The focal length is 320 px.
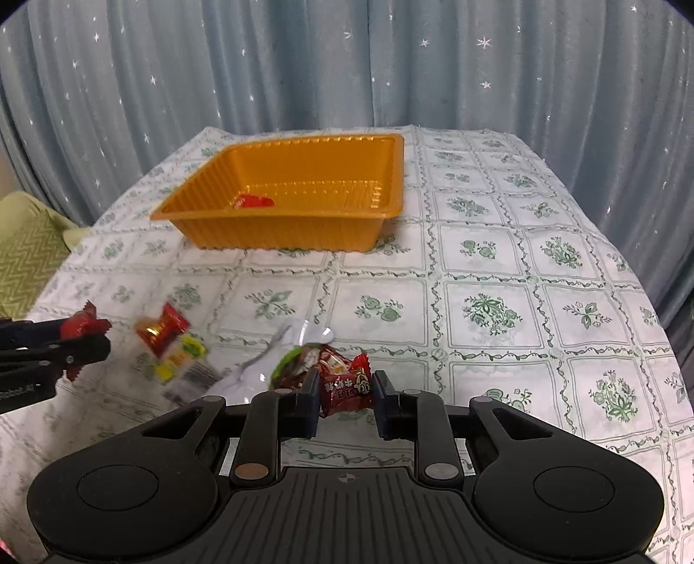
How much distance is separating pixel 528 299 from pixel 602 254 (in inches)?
5.98

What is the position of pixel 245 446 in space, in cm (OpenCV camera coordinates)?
(-2.3, 3.3, 6.6)

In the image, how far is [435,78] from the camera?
1.971 ft

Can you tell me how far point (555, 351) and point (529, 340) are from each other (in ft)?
0.083

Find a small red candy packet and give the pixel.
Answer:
[348, 386]

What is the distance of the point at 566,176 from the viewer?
0.702 meters

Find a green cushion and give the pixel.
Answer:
(26, 251)

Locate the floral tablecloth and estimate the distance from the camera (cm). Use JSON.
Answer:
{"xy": [498, 260], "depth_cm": 30.6}

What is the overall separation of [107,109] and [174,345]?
0.882 meters

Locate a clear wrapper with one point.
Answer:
[276,355]

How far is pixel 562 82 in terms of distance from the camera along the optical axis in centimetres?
52.5

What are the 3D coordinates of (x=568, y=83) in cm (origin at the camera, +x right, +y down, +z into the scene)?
(54.5, -53.1, 51.9)

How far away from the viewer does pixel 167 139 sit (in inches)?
29.48

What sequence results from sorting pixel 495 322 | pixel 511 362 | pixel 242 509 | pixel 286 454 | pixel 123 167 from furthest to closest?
pixel 123 167
pixel 495 322
pixel 511 362
pixel 286 454
pixel 242 509

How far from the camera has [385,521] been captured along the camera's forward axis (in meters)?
0.044

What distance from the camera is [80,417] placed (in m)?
0.213

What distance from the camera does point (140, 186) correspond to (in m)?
0.554

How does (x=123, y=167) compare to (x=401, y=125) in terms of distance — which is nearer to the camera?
(x=401, y=125)

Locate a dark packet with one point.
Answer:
[298,368]

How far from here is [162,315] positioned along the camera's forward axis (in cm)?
27.2

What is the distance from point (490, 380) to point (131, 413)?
0.291 meters

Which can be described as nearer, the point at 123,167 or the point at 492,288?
the point at 492,288
